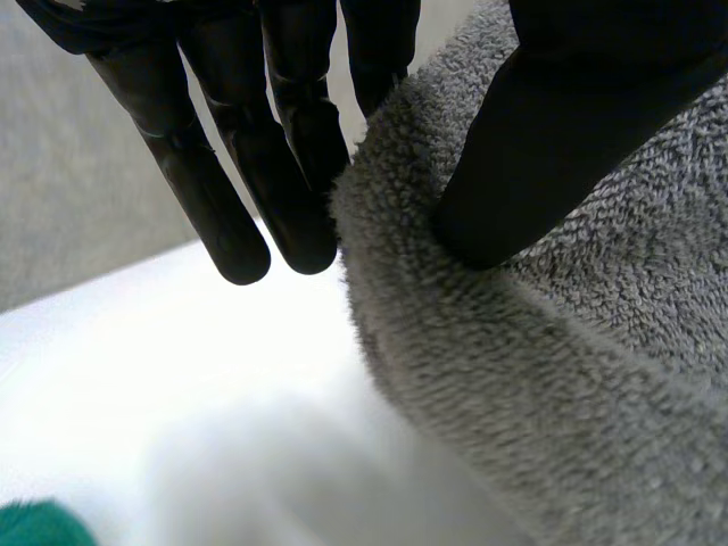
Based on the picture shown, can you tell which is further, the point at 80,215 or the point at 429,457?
the point at 80,215

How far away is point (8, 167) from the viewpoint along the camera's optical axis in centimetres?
49.2

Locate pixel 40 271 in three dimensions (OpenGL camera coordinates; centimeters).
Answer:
(-39.9, 0.7, -54.4)

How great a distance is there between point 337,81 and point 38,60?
15.10 inches

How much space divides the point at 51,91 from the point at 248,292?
31.8 centimetres

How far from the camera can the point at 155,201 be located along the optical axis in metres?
0.595

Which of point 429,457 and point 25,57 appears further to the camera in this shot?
point 25,57

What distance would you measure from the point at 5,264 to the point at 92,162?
0.157 m

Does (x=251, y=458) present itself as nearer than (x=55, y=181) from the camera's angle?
Yes

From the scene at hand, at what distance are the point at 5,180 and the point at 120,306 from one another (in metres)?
0.191

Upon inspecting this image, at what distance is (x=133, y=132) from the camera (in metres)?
0.553

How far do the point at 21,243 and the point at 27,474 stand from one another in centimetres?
34.0

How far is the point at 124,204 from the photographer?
0.574 metres

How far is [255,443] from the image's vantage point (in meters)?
0.282

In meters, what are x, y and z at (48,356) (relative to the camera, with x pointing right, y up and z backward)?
(-0.305, -0.077, -0.425)

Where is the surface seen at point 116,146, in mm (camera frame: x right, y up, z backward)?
(-307, 161, -547)

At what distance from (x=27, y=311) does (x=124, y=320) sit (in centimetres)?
16.6

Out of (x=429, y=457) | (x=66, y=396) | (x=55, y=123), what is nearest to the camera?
(x=429, y=457)

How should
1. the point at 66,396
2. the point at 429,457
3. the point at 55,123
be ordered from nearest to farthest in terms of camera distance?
1. the point at 429,457
2. the point at 66,396
3. the point at 55,123

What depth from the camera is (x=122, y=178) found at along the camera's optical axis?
1.843 ft

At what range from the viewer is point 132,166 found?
0.565m

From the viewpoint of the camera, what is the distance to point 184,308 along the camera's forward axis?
45.9 cm

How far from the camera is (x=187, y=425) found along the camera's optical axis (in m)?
0.307
